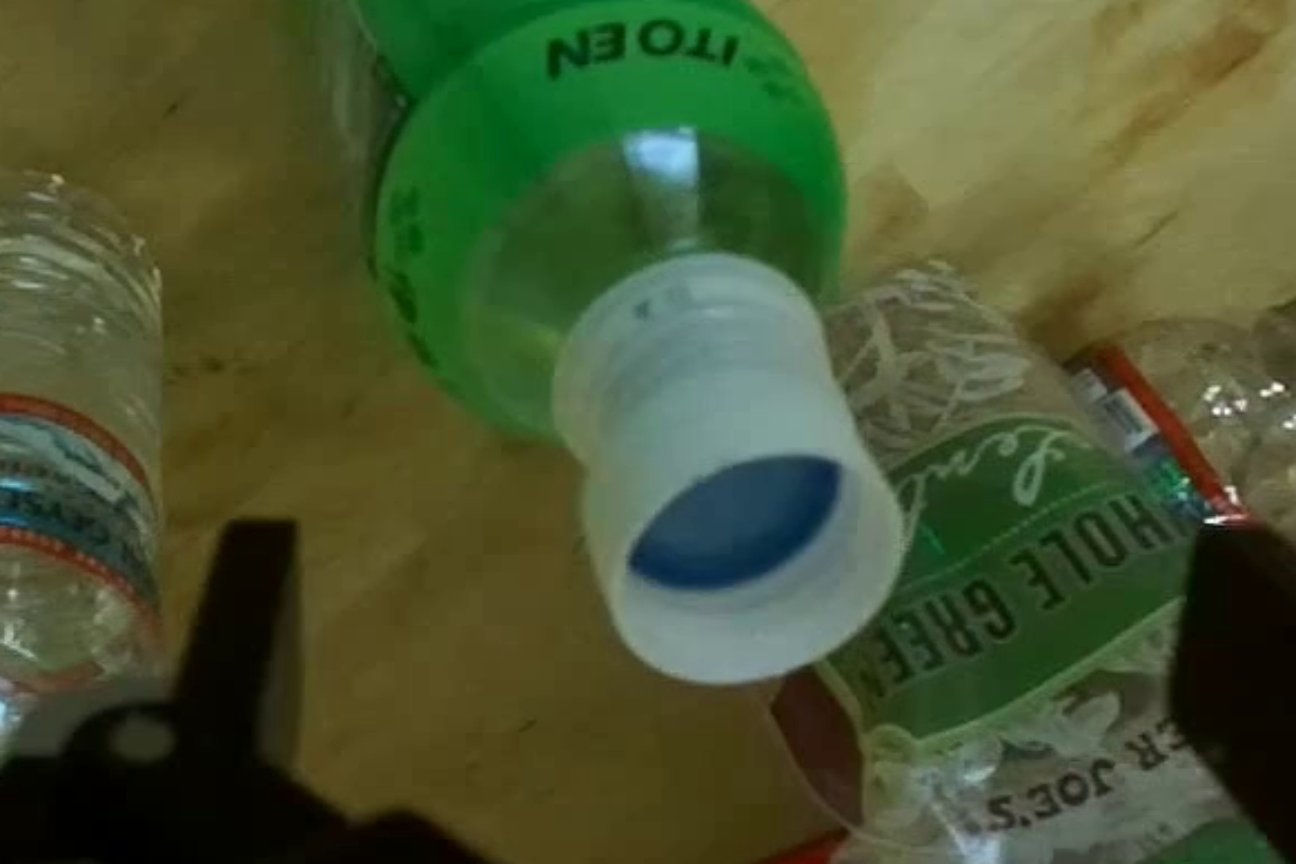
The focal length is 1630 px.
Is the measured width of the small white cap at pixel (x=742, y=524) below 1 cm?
nope
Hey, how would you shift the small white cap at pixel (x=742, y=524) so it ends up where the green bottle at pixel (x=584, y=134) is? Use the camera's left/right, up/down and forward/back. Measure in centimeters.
left by 2 cm, up by 5 cm and forward by 2 cm
